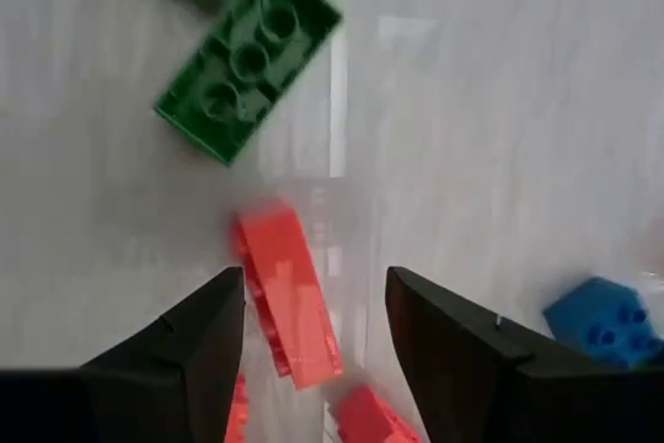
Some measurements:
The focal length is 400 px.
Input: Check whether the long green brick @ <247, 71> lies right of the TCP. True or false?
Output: false
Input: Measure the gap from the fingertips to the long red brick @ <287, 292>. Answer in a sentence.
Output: Distance is 1.3 inches.
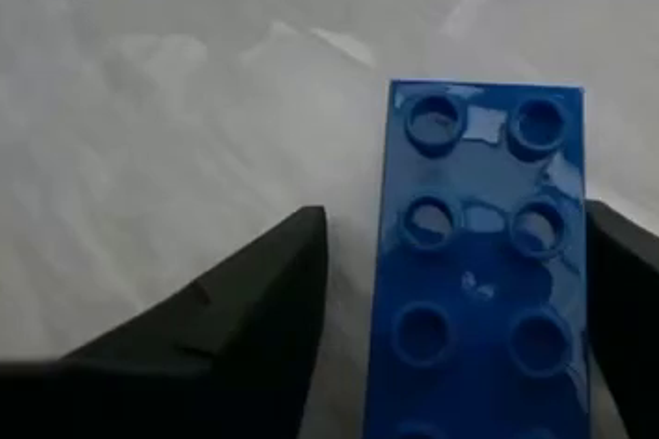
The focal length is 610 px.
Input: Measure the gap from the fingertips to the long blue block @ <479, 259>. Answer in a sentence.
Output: Distance is 0.9 inches.
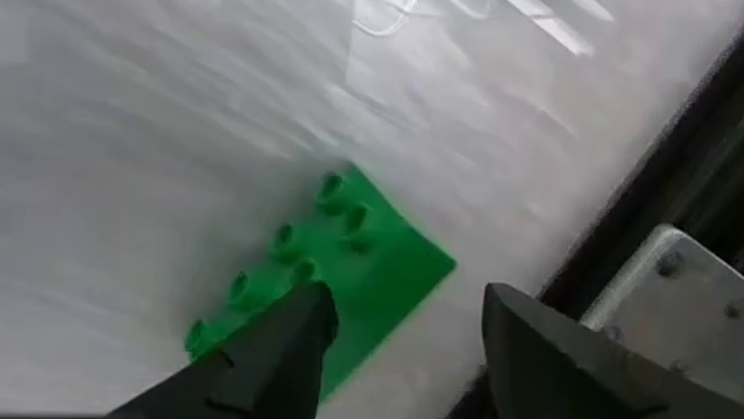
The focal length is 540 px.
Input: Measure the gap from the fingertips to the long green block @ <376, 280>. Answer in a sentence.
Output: Distance is 0.3 inches.
